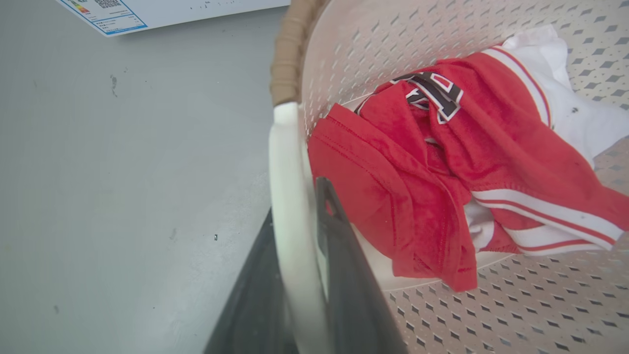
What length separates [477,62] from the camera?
20.5 cm

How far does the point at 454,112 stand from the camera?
0.660ft

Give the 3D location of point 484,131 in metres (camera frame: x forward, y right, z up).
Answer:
(0.197, 0.140, 0.032)

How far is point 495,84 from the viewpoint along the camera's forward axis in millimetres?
201

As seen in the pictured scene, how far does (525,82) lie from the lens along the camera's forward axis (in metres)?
0.197

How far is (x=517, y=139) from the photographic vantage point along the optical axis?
0.195 meters

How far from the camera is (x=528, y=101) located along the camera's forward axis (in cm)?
20.1

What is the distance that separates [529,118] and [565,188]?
0.201 feet

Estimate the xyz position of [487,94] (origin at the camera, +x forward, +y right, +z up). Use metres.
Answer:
(0.205, 0.148, 0.065)

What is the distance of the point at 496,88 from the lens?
0.655 feet

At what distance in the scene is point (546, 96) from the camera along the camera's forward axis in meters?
0.197

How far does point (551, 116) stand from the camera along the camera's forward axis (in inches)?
7.76

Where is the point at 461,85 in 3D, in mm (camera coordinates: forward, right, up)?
(205, 125, 73)
